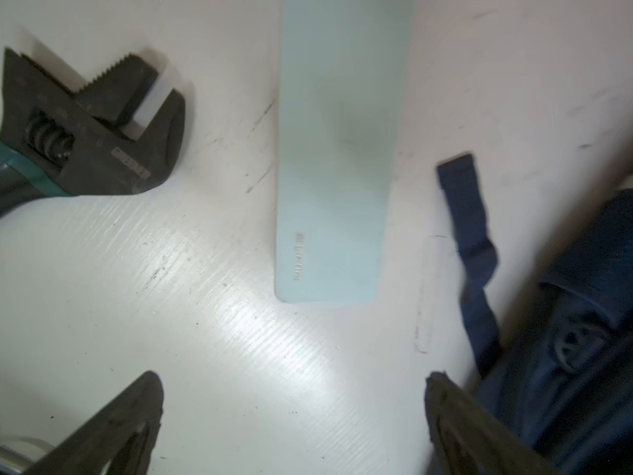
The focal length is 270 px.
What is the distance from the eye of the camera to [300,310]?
190mm

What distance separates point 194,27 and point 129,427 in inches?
6.57

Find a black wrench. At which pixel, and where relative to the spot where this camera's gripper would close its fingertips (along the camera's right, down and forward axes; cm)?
(80, 135), offset (-11.5, -10.1, 3.5)

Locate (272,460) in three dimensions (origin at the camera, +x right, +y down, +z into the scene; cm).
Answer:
(-3.8, 17.5, 22.0)

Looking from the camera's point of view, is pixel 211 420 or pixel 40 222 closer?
pixel 40 222

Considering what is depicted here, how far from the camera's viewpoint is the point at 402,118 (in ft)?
0.54

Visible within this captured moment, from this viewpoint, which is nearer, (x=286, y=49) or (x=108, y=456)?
(x=108, y=456)

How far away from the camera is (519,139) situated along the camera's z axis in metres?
0.19

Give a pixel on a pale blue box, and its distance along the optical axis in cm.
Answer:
[335,164], 15.4 cm

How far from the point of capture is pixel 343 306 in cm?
19.5

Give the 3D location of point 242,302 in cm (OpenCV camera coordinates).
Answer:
(-5.2, 4.2, 18.1)

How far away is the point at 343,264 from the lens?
163mm

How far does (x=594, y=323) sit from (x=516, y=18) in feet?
0.60

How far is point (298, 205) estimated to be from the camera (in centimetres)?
15.4

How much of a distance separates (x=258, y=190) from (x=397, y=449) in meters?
0.24

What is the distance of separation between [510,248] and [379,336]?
113mm

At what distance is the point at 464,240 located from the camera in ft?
0.64

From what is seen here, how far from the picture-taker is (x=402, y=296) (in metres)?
0.20
